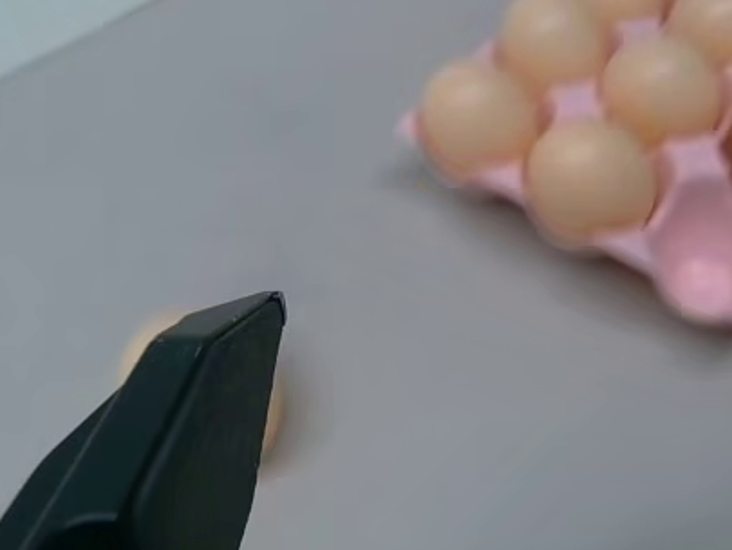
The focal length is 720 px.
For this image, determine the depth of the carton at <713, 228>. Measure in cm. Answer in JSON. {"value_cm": 21.6}
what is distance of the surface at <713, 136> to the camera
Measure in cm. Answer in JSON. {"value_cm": 21.4}
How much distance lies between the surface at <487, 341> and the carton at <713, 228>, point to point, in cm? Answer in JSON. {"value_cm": 8.1}
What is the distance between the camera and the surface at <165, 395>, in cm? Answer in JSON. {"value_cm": 7.0}
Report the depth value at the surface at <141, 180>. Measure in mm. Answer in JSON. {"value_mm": 271}
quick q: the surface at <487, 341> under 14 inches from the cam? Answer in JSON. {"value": true}
